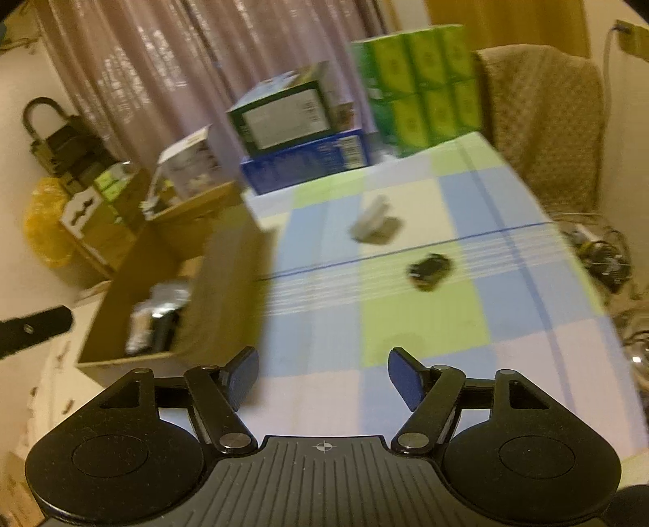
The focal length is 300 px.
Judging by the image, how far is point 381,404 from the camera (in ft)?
0.98

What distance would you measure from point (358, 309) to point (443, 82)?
50.4 cm

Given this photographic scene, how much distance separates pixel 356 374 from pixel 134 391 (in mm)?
284

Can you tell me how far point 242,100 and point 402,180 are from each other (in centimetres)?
39.0

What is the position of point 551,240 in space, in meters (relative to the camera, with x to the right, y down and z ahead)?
(0.329, -0.058, 0.344)

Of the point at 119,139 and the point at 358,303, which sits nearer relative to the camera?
the point at 358,303

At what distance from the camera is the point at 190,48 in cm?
110.8

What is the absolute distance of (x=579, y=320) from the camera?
0.855 feet

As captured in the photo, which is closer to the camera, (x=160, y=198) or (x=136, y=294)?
(x=136, y=294)

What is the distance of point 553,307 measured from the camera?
11.27 inches

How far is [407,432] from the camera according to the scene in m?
0.06

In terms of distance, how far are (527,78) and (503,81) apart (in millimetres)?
81

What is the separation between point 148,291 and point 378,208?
0.43 metres

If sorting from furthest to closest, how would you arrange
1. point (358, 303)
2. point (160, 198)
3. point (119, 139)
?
point (119, 139)
point (160, 198)
point (358, 303)

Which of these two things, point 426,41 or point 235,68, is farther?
point 235,68

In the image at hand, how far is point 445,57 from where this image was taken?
459 mm

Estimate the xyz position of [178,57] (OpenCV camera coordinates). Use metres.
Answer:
(-0.777, -1.196, 1.155)

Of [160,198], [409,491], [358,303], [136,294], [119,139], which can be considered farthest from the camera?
[119,139]

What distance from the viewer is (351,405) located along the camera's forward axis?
1.011ft

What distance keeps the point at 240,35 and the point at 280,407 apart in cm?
162.3

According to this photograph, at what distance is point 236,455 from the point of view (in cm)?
5.4

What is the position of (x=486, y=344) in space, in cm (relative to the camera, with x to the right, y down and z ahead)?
(18.0, 7.1, 29.6)

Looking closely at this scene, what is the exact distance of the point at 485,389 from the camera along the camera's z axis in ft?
0.26
